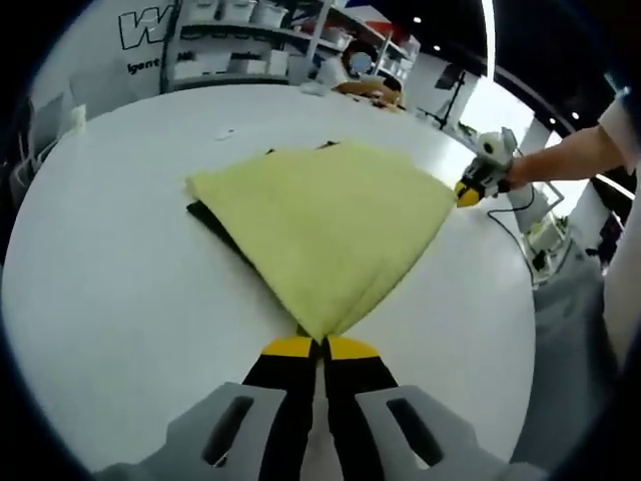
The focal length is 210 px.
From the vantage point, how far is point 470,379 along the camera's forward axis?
12.2 cm

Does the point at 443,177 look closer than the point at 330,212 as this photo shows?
No

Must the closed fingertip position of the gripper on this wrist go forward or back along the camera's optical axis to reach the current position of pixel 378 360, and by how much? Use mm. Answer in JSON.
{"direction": "back", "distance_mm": 46}

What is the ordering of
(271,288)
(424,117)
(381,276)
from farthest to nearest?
1. (424,117)
2. (381,276)
3. (271,288)

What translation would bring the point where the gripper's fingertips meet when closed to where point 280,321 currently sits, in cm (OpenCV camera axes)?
(-2.5, 0.1, 0.3)

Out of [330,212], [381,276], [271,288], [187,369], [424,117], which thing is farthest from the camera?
[424,117]

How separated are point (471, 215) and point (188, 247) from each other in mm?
448

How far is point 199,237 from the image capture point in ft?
0.494

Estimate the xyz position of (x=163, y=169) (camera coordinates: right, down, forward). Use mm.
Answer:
(-195, -85, 194)

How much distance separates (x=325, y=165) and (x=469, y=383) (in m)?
0.291

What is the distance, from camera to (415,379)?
11.8cm

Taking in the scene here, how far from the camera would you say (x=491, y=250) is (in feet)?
0.926

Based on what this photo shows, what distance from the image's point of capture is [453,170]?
1.797ft

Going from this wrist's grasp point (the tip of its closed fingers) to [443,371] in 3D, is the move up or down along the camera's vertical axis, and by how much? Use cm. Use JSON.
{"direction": "down", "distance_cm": 5.4}

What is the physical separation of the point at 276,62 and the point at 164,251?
7.969ft

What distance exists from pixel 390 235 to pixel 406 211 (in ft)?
0.209

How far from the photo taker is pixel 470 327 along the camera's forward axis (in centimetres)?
16.2

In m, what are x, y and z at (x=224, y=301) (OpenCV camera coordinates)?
(-0.065, 0.040, 0.125)

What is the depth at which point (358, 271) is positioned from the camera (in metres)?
0.159

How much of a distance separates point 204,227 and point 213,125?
269mm

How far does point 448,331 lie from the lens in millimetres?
154

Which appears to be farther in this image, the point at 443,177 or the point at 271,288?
the point at 443,177

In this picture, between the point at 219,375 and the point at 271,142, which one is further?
the point at 271,142

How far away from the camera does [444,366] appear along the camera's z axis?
0.129 m

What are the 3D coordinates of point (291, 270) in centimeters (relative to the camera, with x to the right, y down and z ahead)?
(-2.2, 2.0, 14.3)

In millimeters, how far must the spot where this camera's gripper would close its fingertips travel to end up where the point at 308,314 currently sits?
9

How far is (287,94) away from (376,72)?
10.285 feet
